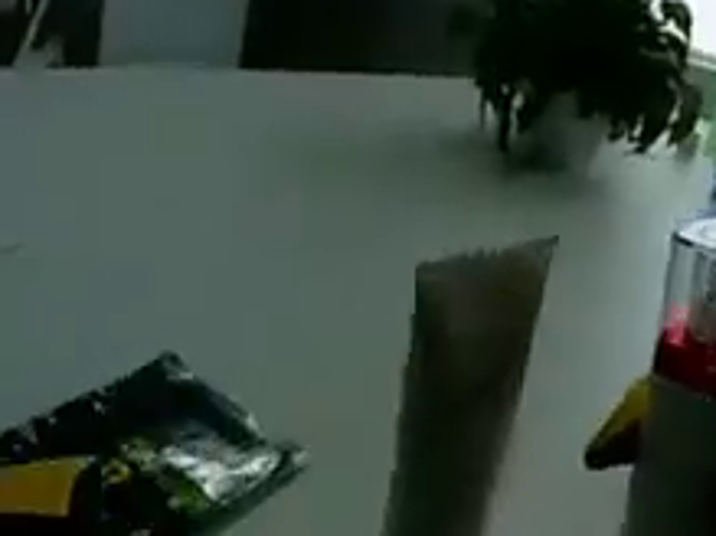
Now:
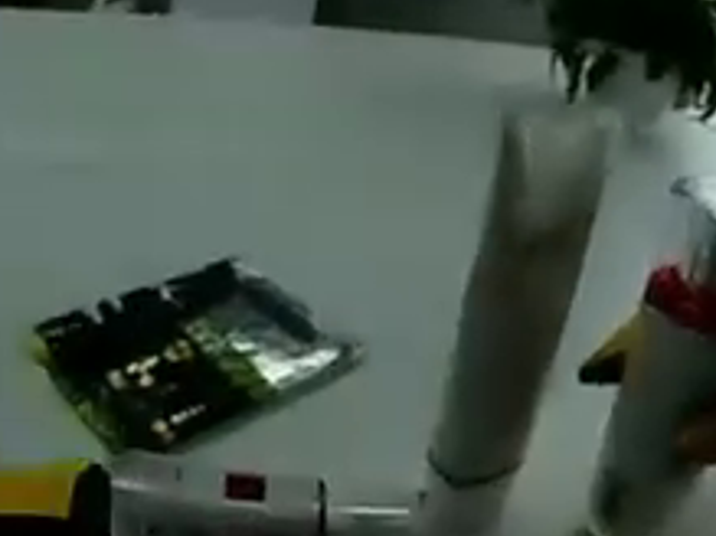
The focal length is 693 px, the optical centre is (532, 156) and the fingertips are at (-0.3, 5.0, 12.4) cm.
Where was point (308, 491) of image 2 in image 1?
out of view
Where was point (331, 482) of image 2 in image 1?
out of view
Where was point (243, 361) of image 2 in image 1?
[182, 477]
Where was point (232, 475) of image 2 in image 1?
out of view
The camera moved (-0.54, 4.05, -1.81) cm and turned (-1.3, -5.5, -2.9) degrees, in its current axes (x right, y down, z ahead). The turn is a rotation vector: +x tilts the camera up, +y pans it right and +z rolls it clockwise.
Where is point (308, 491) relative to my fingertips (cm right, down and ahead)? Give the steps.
Same point in image 1: out of view, so can't triangulate
Depth by eye: about 22.9 cm
Right of the camera: about -8.4 cm
Down from the camera: about 12.7 cm
Offset = (right, down, depth) - fingertips = (-8.4, 12.7, 22.9) - (-0.3, 5.0, 12.4) = (-8.1, 7.7, 10.5) cm
Between the fingers? no
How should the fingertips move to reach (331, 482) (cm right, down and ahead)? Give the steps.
Same point in image 1: out of view, so can't triangulate
Depth by eye: about 23.9 cm
Right of the camera: about -7.8 cm
Down from the camera: about 12.6 cm
Offset = (right, down, depth) - fingertips = (-7.8, 12.6, 23.9) - (-0.3, 5.0, 12.4) = (-7.5, 7.6, 11.5) cm
Between the fingers? no
